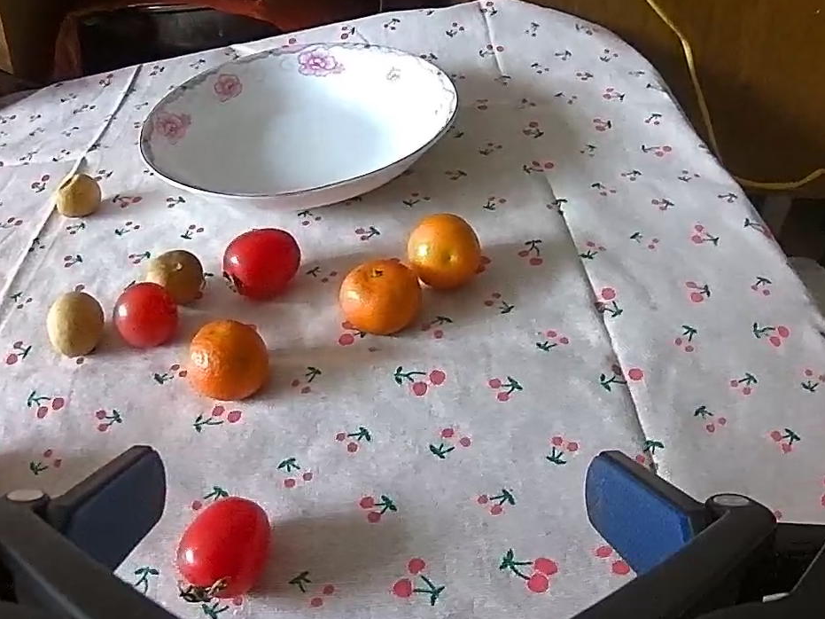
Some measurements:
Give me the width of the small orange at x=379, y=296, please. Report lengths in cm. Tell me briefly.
The small orange at x=379, y=296 has a width of 3.3cm.
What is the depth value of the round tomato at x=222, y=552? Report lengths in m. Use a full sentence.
In camera coordinates, the round tomato at x=222, y=552 has a depth of 0.189m.
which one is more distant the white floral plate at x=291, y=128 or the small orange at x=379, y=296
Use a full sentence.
Of the white floral plate at x=291, y=128 and the small orange at x=379, y=296, the camera is farther from the white floral plate.
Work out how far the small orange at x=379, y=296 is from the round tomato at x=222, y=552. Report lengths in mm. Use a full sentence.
distance from the small orange at x=379, y=296 to the round tomato at x=222, y=552 is roughly 120mm
